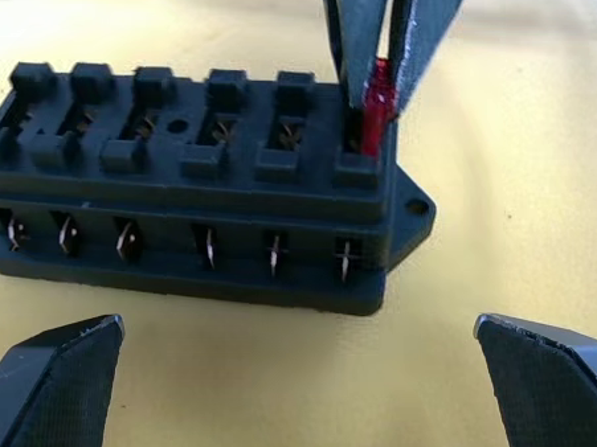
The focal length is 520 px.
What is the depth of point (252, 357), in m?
0.12
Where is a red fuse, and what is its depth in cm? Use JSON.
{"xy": [373, 107], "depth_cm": 10.0}
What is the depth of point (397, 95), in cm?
9.9
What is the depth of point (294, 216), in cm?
11.4
